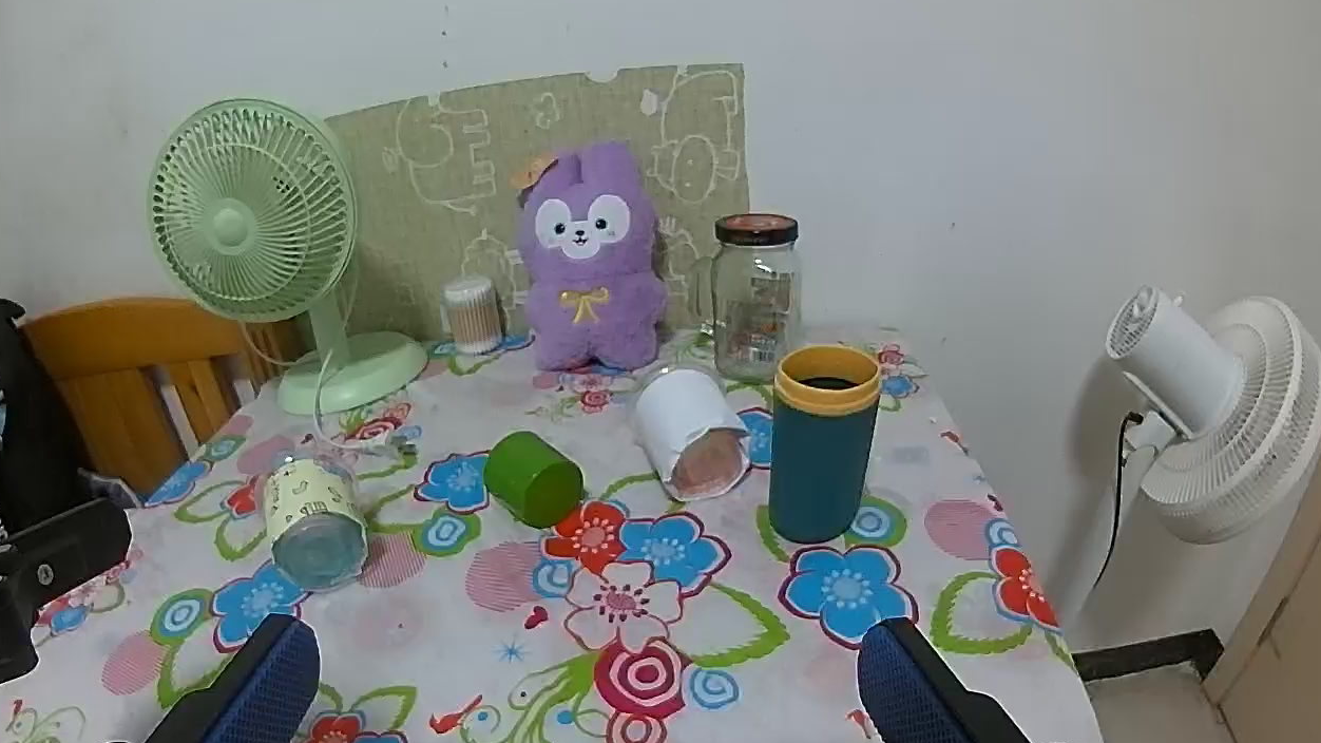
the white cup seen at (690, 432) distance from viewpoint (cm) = 39.8
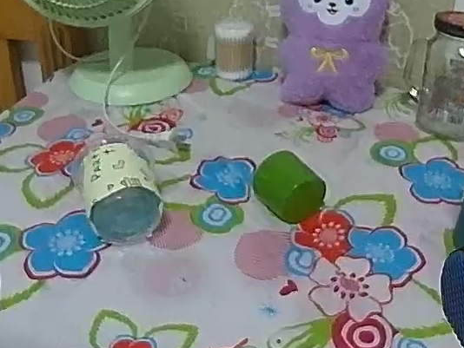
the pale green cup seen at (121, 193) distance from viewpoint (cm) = 40.6
